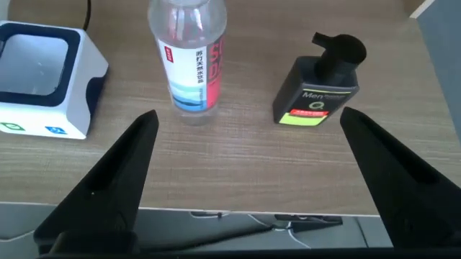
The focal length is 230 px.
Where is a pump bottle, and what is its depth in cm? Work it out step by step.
Position in the image: (317, 83)
Opposite edges: (291, 67), (350, 98)
Span in pixels = sqrt((350 - 291)^2 + (98 - 67)^2) = 67 px
True span ≈ 6.9 cm
Distance from the camera = focal length * true span / span in pixels = 230 * 6.9 / 67 = 23.7 cm
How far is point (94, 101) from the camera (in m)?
0.293
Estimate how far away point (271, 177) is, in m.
0.308
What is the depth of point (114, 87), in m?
0.323
